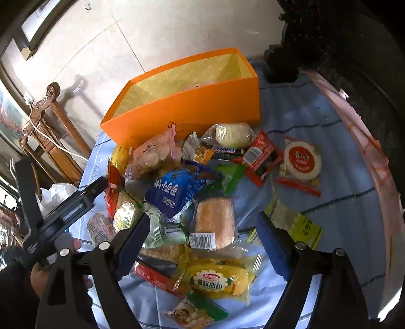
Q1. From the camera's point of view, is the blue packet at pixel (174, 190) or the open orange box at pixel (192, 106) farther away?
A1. open orange box

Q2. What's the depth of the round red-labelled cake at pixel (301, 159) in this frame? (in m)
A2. 0.218

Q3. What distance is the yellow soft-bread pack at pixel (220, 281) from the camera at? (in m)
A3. 0.151

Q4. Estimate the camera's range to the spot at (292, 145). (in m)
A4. 0.230

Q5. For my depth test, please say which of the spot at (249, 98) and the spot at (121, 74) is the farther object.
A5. spot at (121, 74)

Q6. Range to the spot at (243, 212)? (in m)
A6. 0.223

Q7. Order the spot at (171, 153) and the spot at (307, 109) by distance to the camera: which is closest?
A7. spot at (171, 153)

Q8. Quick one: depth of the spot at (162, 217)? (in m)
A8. 0.216

